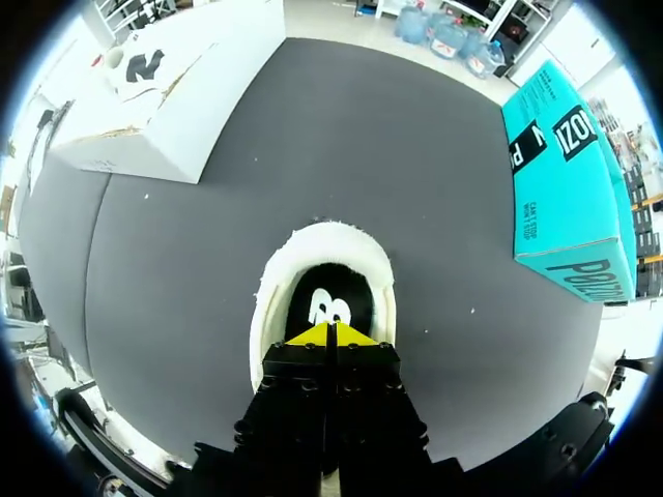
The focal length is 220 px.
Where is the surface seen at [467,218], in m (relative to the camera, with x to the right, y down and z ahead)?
(0.147, -0.028, 0.208)

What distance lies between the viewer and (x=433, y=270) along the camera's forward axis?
0.197 meters

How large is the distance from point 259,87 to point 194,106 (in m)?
0.113

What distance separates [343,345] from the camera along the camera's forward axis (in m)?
0.089

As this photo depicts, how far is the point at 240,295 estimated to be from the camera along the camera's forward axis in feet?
0.597

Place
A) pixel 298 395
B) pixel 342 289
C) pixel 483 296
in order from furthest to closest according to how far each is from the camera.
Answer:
pixel 483 296, pixel 342 289, pixel 298 395

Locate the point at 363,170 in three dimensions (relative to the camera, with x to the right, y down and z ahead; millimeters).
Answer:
(29, -73, 206)

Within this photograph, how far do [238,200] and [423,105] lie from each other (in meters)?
0.253

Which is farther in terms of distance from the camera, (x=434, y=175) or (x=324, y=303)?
(x=434, y=175)

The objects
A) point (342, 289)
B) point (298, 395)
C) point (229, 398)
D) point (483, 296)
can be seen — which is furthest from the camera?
point (483, 296)

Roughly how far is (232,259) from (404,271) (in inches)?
6.25

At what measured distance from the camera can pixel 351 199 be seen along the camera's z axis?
0.201 metres

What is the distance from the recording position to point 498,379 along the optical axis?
185 mm

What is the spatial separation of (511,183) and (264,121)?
0.328 meters

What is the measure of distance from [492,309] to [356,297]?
0.614ft

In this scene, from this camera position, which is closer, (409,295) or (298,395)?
(298,395)

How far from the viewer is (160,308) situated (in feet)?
0.567

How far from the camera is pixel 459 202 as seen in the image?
21.0cm

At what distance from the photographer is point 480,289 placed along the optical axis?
0.651ft

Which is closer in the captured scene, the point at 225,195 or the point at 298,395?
the point at 298,395

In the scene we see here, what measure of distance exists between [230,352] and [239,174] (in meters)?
0.174

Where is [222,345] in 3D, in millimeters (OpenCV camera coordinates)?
(-106, 96, 174)

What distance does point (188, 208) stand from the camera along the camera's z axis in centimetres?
18.9
